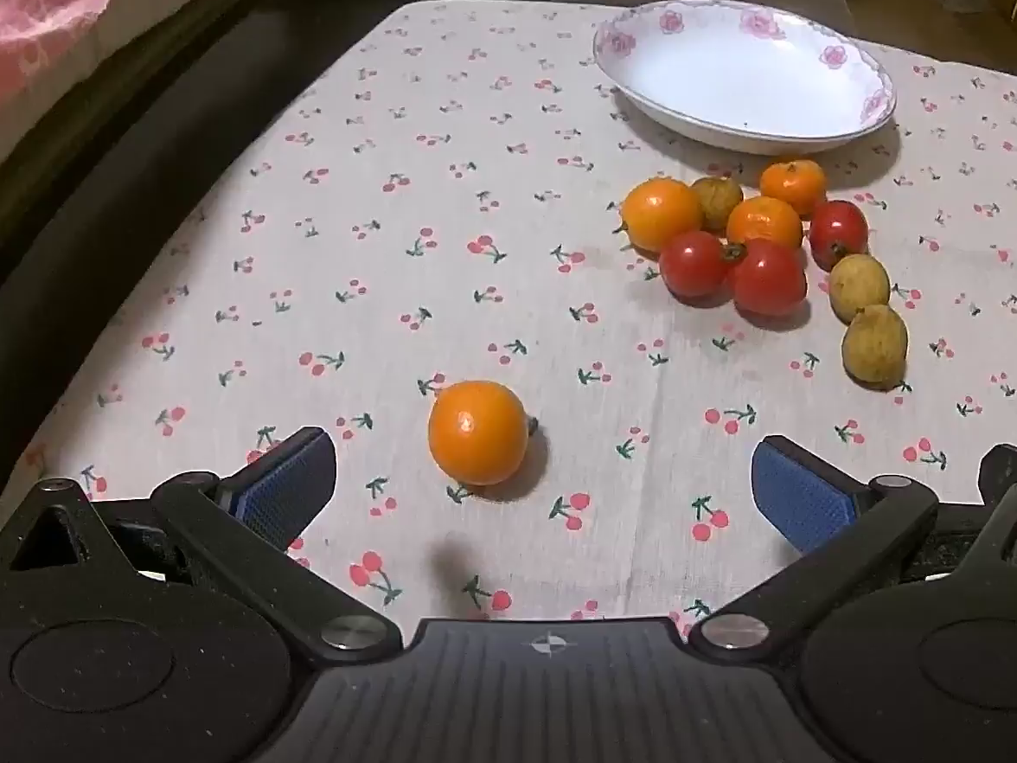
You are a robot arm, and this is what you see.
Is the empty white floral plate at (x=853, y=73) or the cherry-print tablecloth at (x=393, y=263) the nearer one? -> cherry-print tablecloth
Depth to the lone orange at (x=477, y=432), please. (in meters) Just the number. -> 0.196
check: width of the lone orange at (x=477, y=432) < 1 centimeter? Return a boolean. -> False
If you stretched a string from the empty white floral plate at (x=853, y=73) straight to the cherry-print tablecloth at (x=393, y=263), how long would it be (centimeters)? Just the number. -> 30.8
